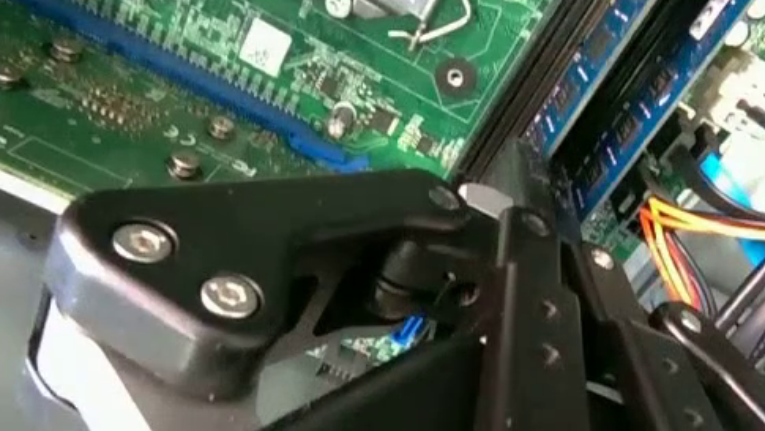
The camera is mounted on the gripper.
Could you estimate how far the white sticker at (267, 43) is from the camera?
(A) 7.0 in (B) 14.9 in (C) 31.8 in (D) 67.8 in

A

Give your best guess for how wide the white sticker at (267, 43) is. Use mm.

12 mm

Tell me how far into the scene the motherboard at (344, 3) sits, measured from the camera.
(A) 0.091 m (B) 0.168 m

B

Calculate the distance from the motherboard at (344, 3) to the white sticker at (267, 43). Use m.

0.027 m

